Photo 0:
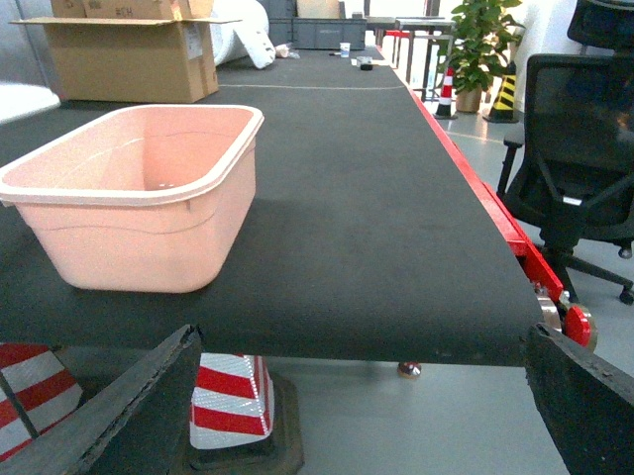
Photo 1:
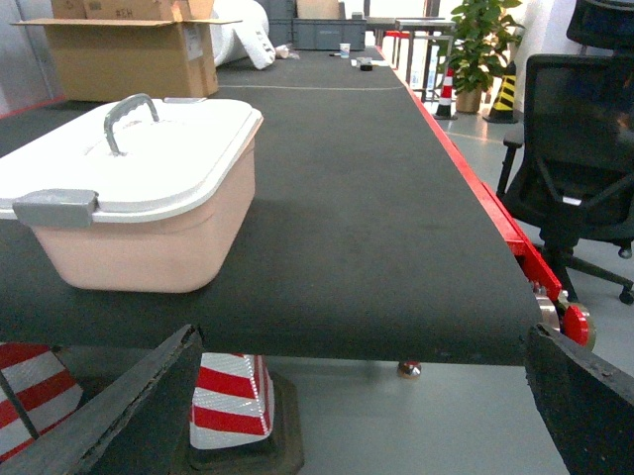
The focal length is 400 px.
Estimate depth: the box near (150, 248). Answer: 416 millimeters
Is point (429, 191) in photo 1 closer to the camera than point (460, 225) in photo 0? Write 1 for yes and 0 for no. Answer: 0
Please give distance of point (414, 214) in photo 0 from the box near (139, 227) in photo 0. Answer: 422 millimeters
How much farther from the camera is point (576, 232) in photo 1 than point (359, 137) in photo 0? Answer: 411 millimeters
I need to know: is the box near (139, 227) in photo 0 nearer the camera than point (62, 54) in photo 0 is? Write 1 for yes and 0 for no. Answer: 1
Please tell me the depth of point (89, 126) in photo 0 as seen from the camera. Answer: 545 millimeters
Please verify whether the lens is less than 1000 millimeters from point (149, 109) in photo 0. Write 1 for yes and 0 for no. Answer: 1
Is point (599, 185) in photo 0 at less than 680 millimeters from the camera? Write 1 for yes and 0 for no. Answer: 0
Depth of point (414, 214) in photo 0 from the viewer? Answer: 653 millimeters
